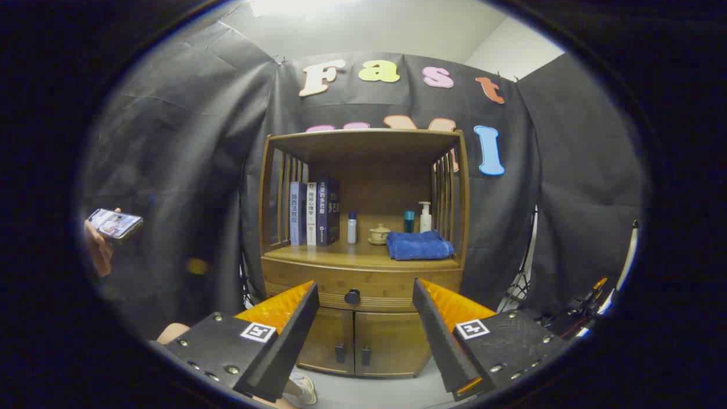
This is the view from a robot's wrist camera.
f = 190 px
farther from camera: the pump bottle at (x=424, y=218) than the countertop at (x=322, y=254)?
Yes.

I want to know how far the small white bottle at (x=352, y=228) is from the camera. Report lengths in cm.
~69.7 cm.

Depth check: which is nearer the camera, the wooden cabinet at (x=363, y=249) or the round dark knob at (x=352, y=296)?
The round dark knob.

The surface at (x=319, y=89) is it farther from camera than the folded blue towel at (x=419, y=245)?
Yes.

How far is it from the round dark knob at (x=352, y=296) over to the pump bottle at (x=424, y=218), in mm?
~431 mm.

